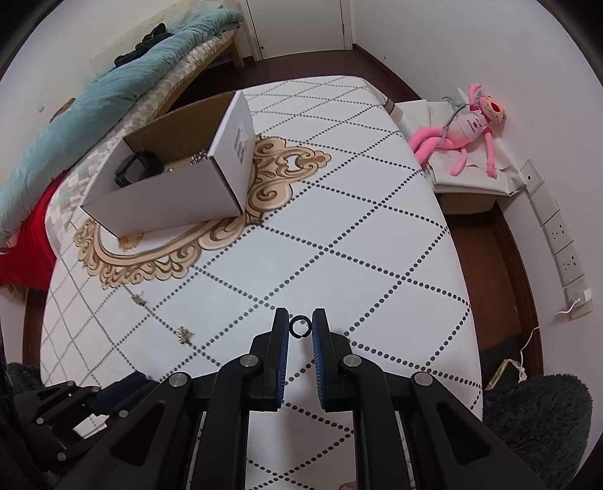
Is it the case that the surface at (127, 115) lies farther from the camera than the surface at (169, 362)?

yes

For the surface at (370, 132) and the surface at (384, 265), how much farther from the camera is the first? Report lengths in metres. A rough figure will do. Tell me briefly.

The gap is 0.07 metres.

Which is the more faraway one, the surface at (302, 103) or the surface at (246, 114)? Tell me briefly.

The surface at (302, 103), it's more distant.

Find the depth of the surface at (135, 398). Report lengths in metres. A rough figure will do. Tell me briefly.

Roughly 0.10 metres from the viewpoint.

